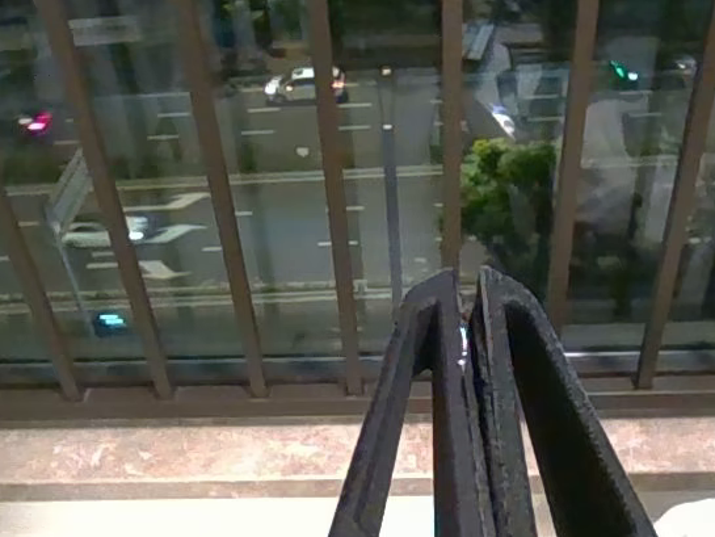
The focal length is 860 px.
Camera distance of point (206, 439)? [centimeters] Roughly 116.7 centimeters.
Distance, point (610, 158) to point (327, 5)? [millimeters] Roughly 347 millimeters.
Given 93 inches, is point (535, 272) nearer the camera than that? Yes.
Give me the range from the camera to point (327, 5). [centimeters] Roughly 83.4 centimeters.
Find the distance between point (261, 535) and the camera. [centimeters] Roughly 122.8 centimeters.
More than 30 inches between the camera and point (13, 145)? Yes.
